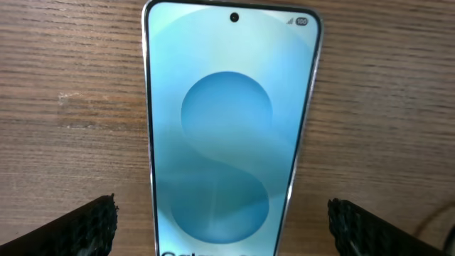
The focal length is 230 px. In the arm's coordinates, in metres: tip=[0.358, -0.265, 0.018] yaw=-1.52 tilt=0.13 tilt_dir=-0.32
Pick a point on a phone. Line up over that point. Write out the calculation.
Phone: pixel (231, 52)
Spot straight below the gripper: (224, 181)
Error right in the image ≈ 0.002 m
Error up in the image ≈ 0.061 m
Image right, in the arm's axes = (cos(yaw), sin(yaw)) = (cos(-1.52), sin(-1.52)) = (0.051, -0.999)
Image up, in the arm's axes = (-sin(yaw), cos(yaw)) = (0.999, 0.051)
Move = error right × image right + error up × image up = 0.002 × (0.051, -0.999) + 0.061 × (0.999, 0.051) = (0.061, 0.001) m
Target = tip + move = (0.358, -0.265) + (0.061, 0.001) = (0.419, -0.264) m
Length of the move = √(0.061² + 0.001²) = 0.061 m
Lined up already (within 0.02 m)? 0.061 ≥ 0.02, so no
